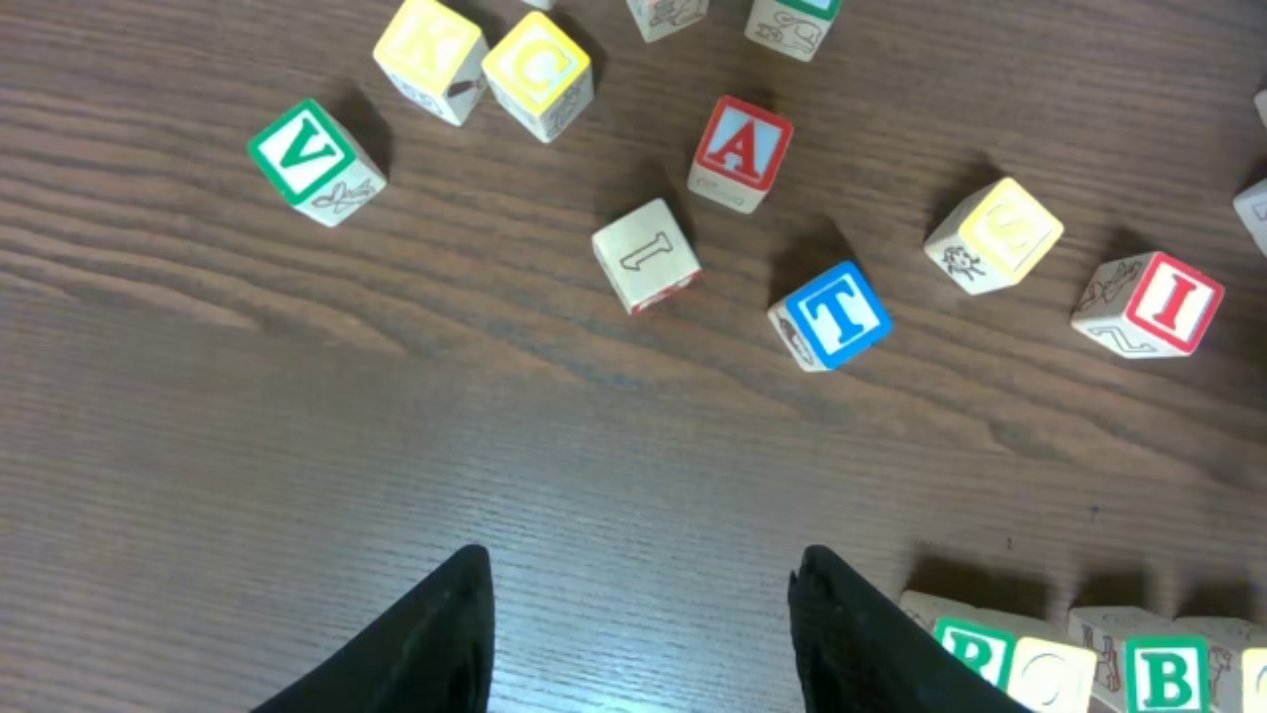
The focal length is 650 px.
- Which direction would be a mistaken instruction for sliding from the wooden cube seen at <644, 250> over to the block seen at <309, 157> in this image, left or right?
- Right
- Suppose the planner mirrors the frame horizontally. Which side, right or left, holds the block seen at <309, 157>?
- Right
